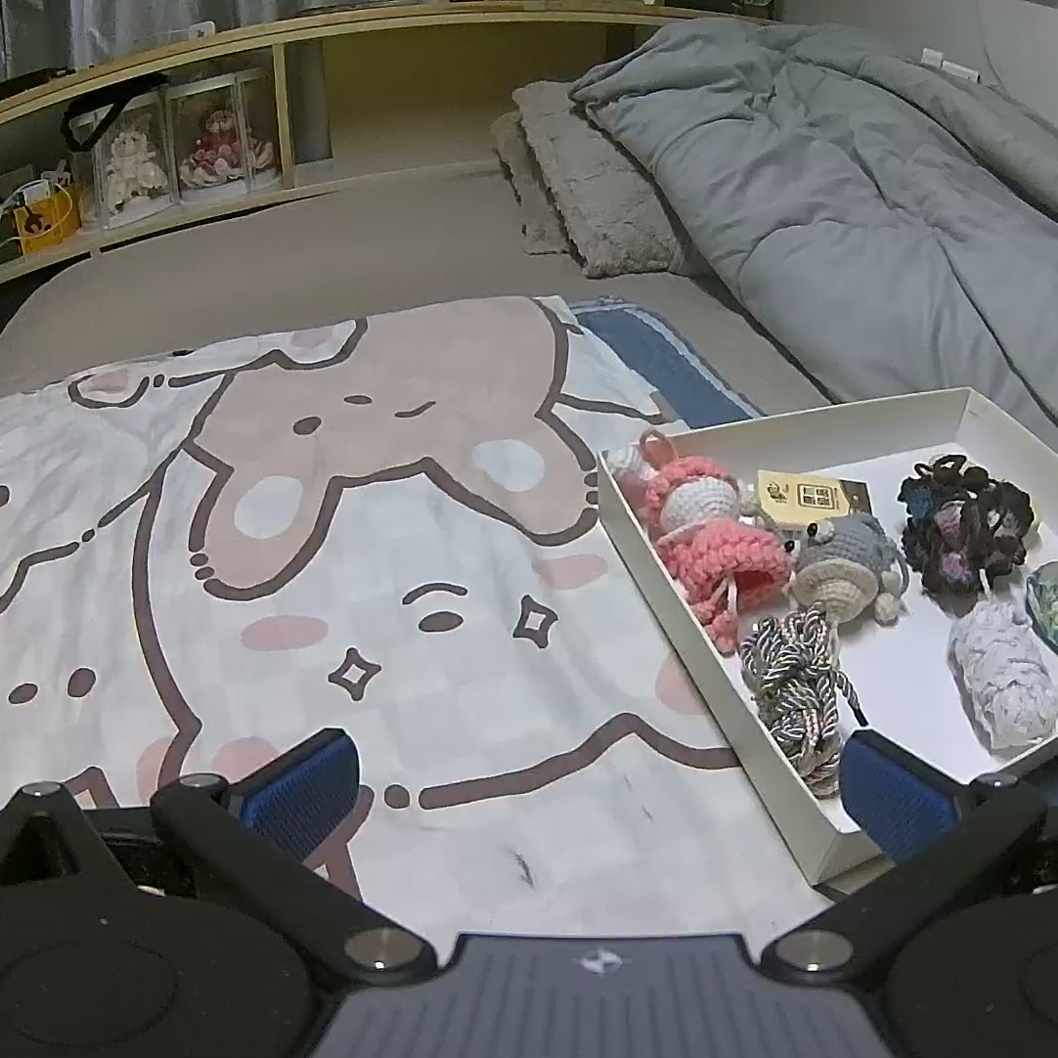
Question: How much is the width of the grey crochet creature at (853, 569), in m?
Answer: Looks like 0.056 m.

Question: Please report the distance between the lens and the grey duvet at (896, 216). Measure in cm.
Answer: Close to 65.3 cm.

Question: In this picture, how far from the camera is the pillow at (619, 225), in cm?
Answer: Looks like 80.3 cm.

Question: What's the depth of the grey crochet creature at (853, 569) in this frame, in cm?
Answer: The depth is 36.0 cm.

